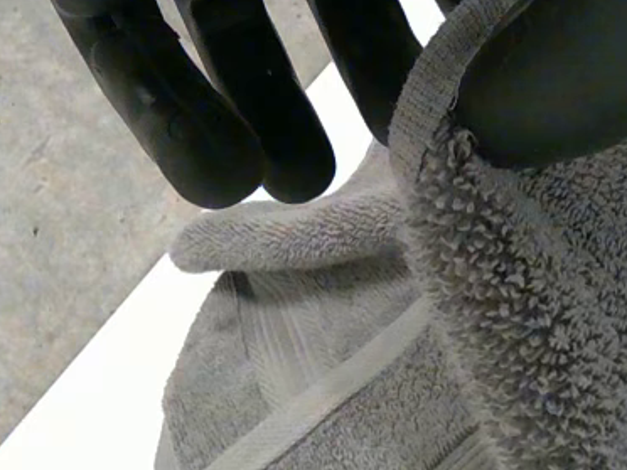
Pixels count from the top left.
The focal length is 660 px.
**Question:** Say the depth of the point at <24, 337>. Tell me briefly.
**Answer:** Measured from the camera, the point at <24, 337> is 63.1 cm away.

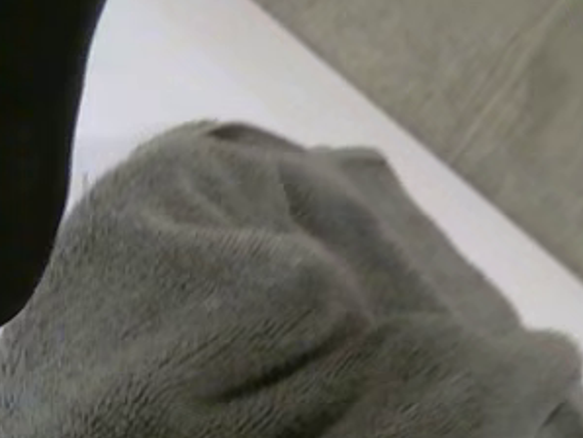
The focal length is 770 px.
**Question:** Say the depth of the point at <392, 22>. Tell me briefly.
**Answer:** Measured from the camera, the point at <392, 22> is 68.9 cm away.

